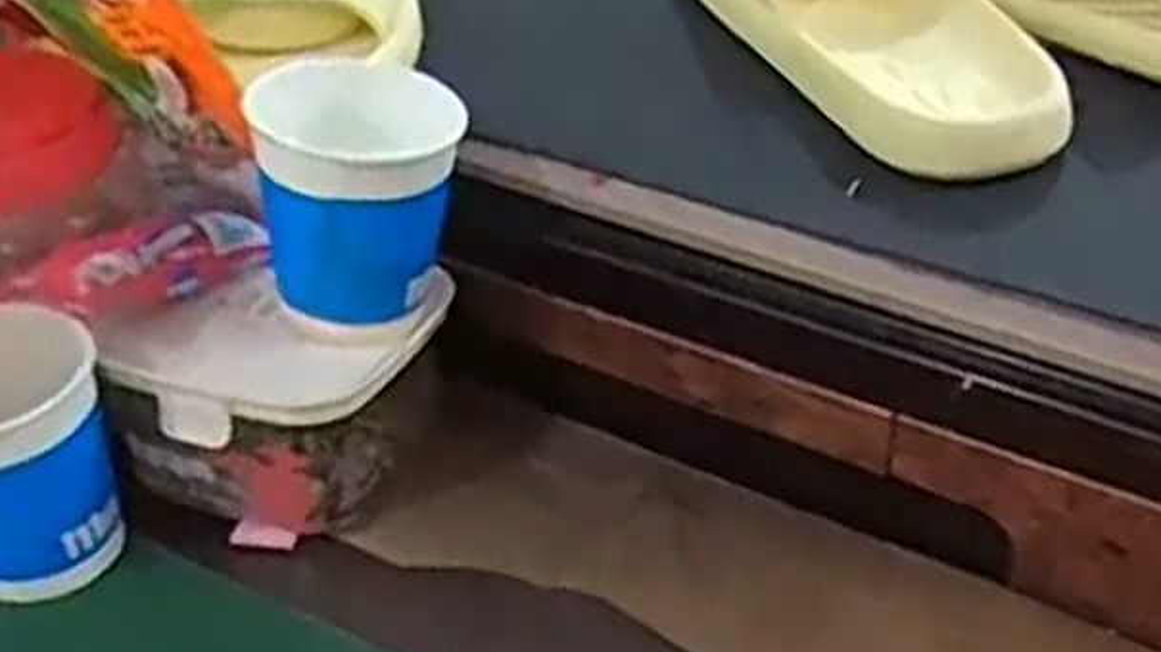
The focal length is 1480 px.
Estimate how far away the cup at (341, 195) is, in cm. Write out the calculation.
Endpoints: (352, 58), (352, 331)
Real size ≈ 9.7 cm
Apparent size = 331 − 58 = 273 px
Depth = focal length × real size ÷ apparent size = 1480 × 9.7 ÷ 273 = 52.6 cm
